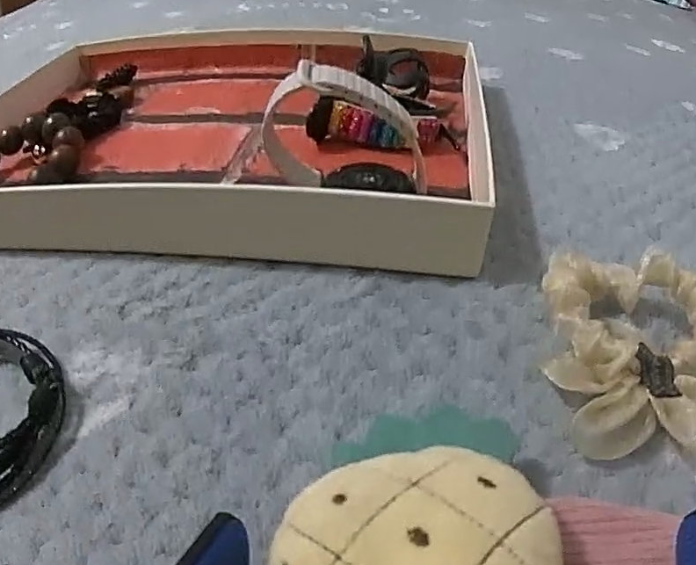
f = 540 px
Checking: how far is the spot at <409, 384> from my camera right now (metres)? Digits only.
0.169
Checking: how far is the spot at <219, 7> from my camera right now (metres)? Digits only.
0.638
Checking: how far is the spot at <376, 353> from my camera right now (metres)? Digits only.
0.179
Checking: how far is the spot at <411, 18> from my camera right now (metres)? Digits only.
0.569
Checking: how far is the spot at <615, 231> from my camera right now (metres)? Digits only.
0.232
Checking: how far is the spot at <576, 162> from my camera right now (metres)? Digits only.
0.286
